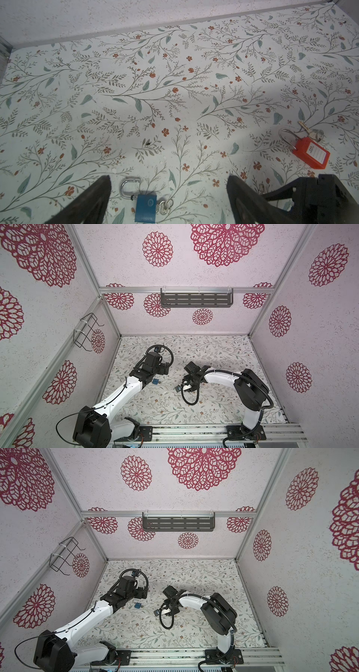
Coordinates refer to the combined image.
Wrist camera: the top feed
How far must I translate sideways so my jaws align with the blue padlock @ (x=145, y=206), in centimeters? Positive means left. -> 3.8
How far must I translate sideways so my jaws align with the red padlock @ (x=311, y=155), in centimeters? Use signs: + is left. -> -28.0
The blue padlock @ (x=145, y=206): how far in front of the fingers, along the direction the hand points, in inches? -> 2.5
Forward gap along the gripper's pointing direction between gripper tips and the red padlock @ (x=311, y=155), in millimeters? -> 118
